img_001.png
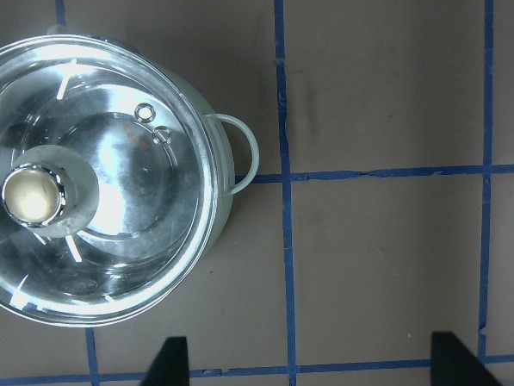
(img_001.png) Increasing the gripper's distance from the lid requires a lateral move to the right.
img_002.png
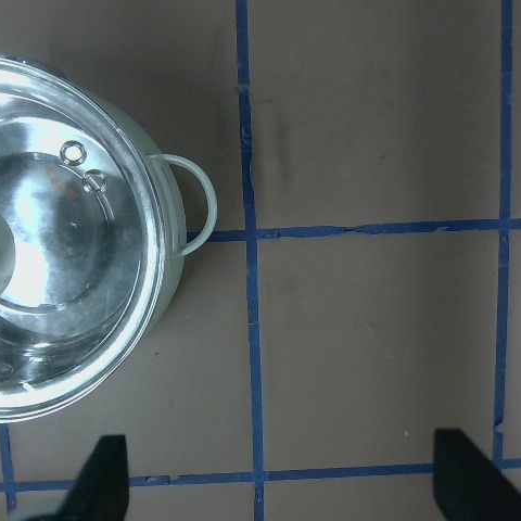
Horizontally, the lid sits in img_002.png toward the left.
